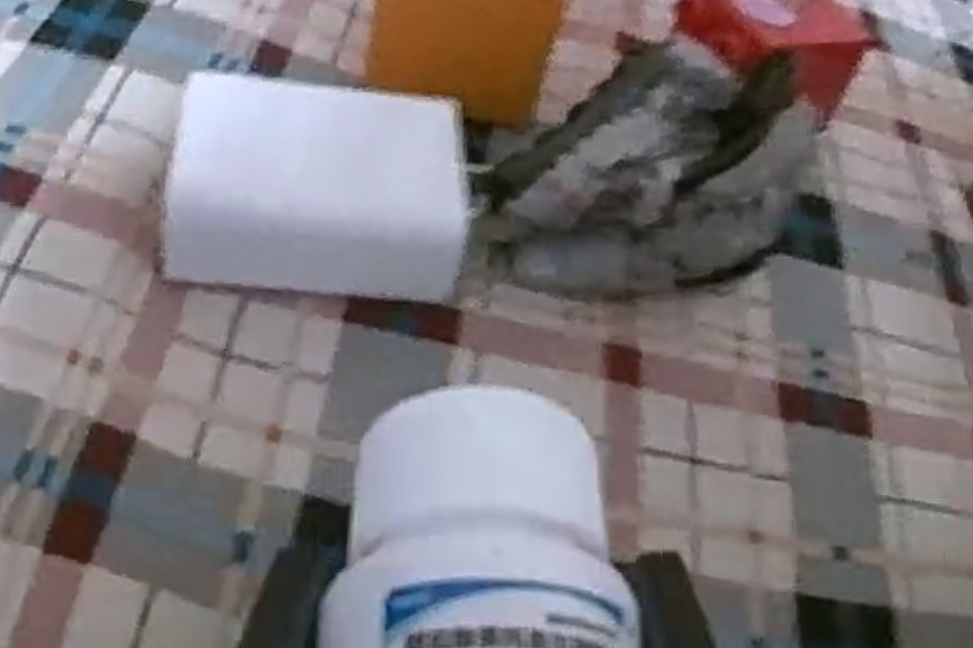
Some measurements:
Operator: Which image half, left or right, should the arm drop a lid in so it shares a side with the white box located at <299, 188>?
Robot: left
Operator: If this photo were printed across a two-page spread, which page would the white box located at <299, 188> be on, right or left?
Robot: left
